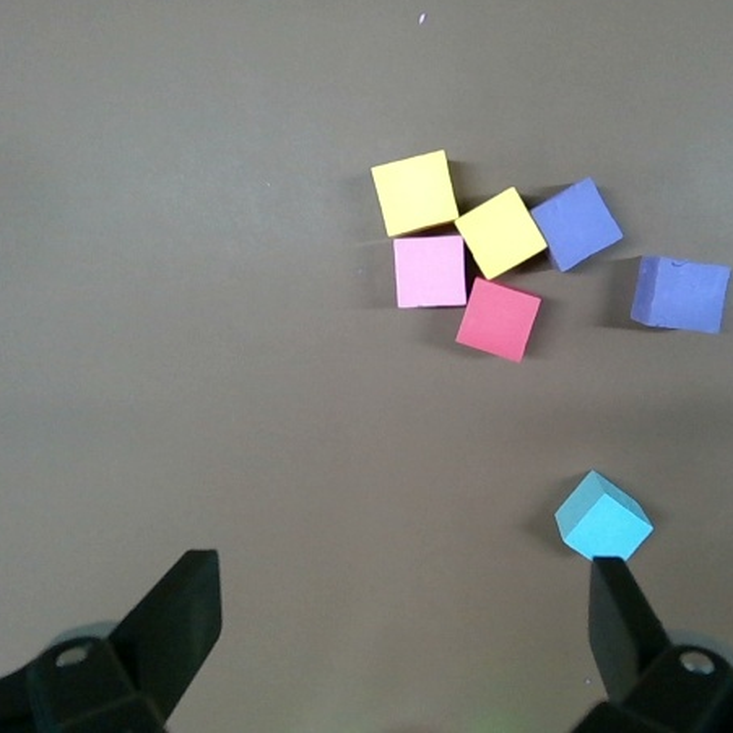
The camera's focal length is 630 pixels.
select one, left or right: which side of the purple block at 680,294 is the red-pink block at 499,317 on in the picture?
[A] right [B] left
B
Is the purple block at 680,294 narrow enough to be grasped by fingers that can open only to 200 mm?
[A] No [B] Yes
B
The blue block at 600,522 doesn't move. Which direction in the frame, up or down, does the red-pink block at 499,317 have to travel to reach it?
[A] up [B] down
B
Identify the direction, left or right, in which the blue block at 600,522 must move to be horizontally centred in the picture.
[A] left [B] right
A
